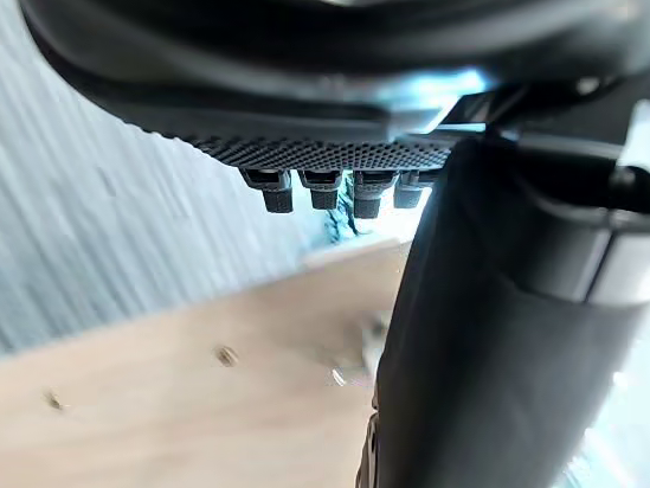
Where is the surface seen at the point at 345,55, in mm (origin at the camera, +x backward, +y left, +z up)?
(-44, -2, 22)

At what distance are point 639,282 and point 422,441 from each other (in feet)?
0.120

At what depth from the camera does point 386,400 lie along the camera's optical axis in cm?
6.2

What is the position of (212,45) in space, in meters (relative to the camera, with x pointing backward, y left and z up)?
(-0.045, 0.013, 0.023)

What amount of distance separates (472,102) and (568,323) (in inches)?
1.26

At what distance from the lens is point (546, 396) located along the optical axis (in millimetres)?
44

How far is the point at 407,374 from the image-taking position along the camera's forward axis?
0.180 ft

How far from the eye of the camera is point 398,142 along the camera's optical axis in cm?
6.5

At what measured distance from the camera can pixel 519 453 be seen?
48mm

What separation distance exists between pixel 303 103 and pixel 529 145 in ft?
0.098

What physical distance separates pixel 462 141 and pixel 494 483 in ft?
0.172

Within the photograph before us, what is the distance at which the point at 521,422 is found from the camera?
0.046 meters

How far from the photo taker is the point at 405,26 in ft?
0.134

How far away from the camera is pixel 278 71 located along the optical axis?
46 mm

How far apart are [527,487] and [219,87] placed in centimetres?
7.3

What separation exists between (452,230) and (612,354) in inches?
1.00

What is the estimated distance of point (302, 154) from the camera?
0.076m

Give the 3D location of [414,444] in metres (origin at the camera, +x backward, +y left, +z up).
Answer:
(-0.054, -0.014, -0.032)
